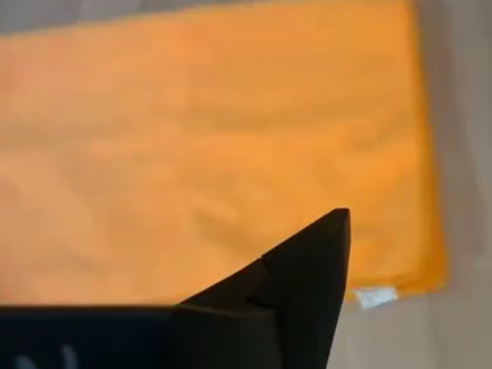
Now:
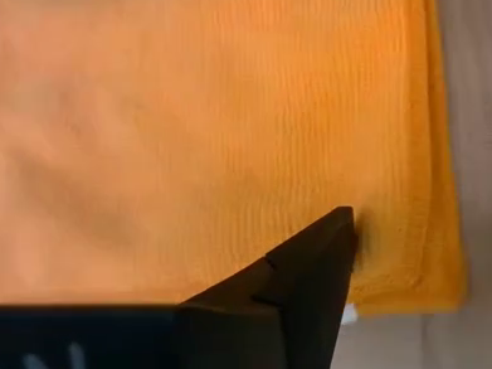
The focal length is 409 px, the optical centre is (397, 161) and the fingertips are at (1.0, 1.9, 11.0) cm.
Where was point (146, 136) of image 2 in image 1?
[277, 202]
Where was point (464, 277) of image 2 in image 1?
[448, 268]
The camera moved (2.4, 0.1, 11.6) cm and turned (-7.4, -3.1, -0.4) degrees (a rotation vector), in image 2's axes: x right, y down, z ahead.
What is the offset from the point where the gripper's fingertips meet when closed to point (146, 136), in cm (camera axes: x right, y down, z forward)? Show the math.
In image 1: (277, 202)
Lens distortion: small
Without the rotation = (277, 202) rotated by (7.4, 3.1, 0.4) degrees = (301, 148)
Disparity in x = 301 - 146 = 155 px
Pixels from centre = 301 - 397 = -96 px
Depth = (focal length * move right - pixels from centre * move ahead) / disparity = (409 * 2.4 - (-96) * 11.6) / 155 = (981.6 - (-1113.6)) / 155 = 2095.2 / 155 = 13.5 cm
Right of the camera = (x - centre x) * depth / focal length = (146 - 397) * 13.5 / 409 = -8.3 cm
Down from the camera = (y - centre y) * depth / focal length = (136 - 161) * 13.5 / 409 = -0.8 cm
From the fingertips = (right, down, depth) - fingertips = (-8.3, -0.8, 13.5) - (1.0, 1.9, 11.0) = (-9.3, -2.7, 2.5) cm
Between the fingers? no
